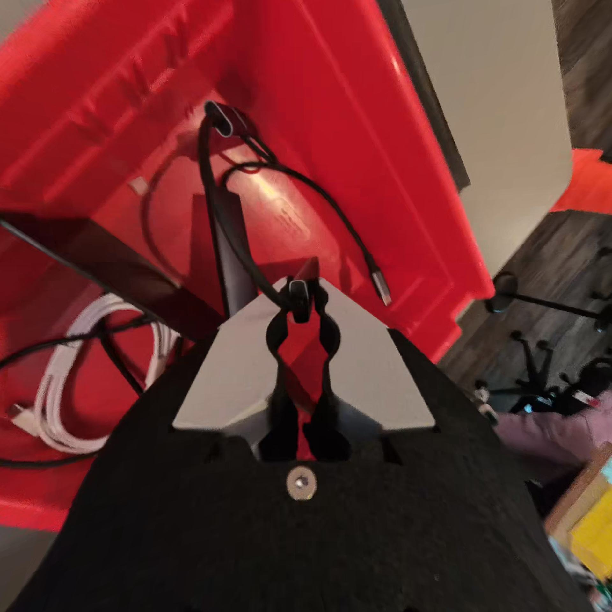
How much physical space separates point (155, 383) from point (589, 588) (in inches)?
102.94

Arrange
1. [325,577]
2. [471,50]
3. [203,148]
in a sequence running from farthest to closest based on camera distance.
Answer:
1. [471,50]
2. [203,148]
3. [325,577]

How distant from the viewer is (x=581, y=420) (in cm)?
123.8

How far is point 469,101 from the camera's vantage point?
242mm

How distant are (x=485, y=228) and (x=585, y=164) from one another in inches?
60.84

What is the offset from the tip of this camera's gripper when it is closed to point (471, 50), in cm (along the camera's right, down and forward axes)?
(14.7, -21.0, 7.5)

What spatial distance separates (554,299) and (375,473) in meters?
2.410

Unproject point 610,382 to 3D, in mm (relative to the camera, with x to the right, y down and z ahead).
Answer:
(1573, 393, 1326)

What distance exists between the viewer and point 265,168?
7.43 inches

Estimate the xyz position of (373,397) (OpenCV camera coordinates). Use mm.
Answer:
(18, 25, 70)

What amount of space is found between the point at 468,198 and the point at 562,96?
0.530 feet

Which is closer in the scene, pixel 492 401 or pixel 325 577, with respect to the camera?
pixel 325 577

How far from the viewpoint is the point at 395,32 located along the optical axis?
0.645 feet

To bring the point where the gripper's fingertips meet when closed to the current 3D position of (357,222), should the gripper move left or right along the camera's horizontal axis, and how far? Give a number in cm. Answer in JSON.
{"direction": "right", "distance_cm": 4.3}

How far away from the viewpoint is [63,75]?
0.075 meters

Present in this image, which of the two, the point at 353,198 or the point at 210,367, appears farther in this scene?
the point at 353,198

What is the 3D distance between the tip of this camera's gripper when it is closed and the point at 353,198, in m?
0.081

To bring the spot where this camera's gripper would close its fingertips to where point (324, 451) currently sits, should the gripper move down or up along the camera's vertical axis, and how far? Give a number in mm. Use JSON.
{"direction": "down", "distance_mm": 115}

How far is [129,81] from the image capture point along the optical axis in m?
0.097

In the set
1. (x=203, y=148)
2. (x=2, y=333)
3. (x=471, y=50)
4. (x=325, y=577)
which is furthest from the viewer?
(x=471, y=50)

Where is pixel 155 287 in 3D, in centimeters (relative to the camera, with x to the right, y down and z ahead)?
(-8.6, -1.1, 14.6)

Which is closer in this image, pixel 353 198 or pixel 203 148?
pixel 203 148

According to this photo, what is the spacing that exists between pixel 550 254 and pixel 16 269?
7.274ft

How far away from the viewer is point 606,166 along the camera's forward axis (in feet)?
3.877

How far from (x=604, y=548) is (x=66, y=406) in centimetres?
161.8

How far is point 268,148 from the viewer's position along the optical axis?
182 mm

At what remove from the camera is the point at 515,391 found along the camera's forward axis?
5.344 ft
